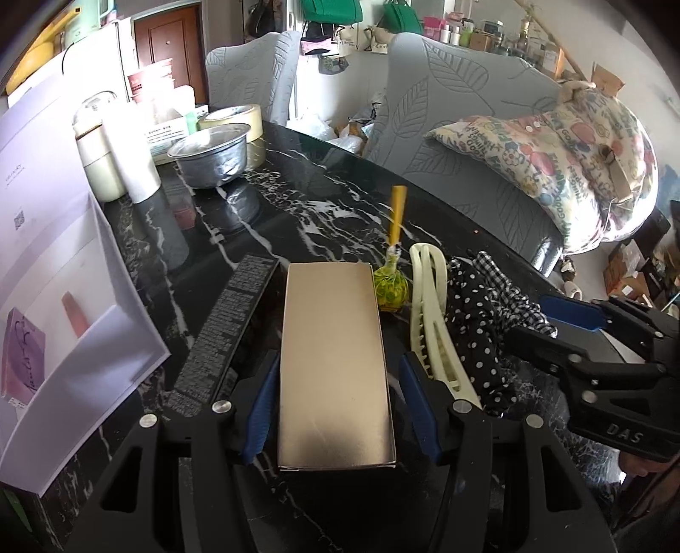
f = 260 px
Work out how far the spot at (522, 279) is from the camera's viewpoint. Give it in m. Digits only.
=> 0.188
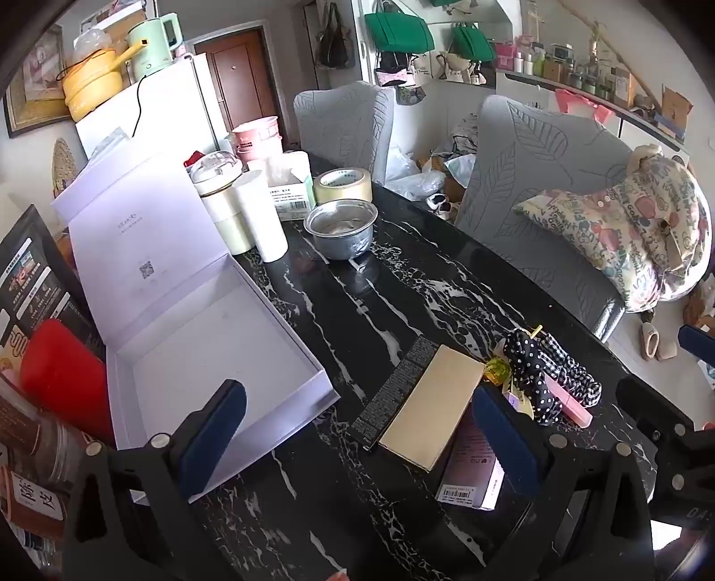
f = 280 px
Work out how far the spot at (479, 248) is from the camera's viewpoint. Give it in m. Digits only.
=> 0.361
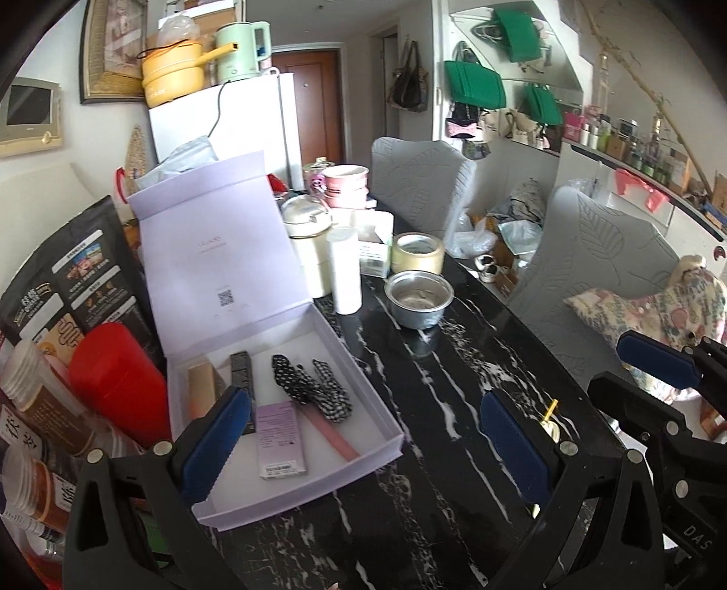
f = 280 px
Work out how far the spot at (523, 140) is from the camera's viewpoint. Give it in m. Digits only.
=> 1.736
